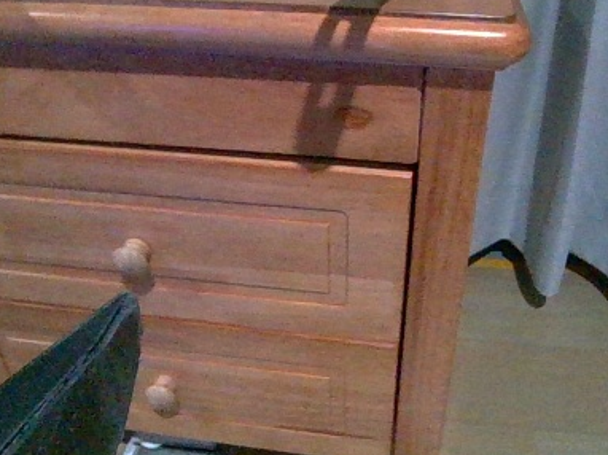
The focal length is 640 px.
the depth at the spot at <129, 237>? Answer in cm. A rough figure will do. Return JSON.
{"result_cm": 45}

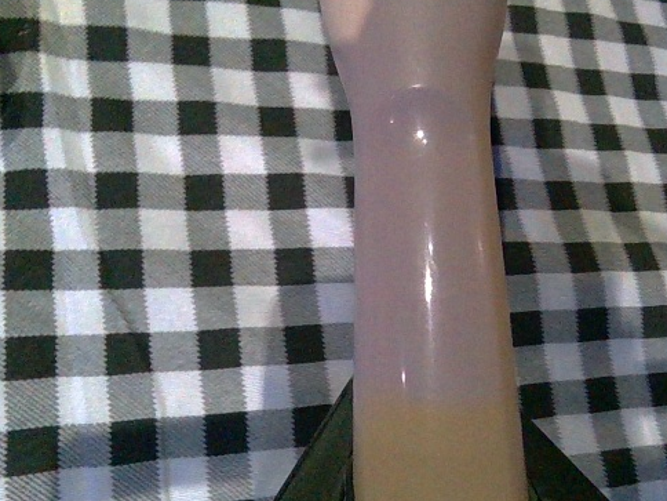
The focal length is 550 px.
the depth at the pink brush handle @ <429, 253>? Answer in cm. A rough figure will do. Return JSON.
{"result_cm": 8}

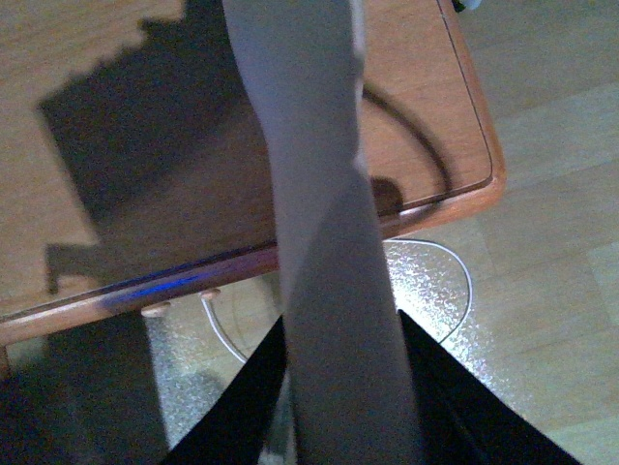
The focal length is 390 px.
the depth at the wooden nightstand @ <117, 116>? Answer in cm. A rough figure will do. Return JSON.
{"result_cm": 16}

